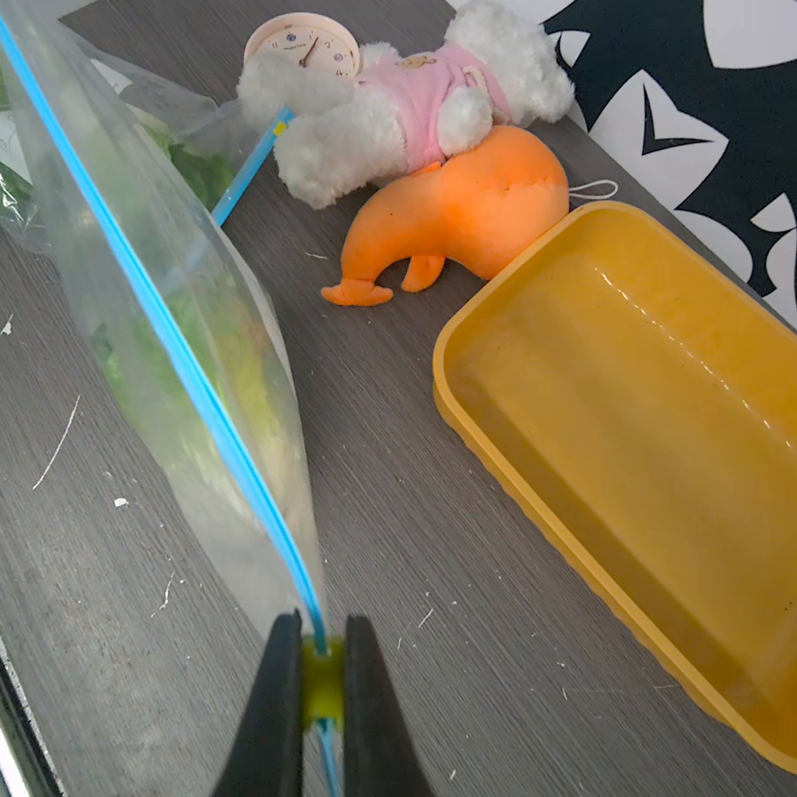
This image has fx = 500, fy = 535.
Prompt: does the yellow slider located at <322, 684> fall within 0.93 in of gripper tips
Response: Yep

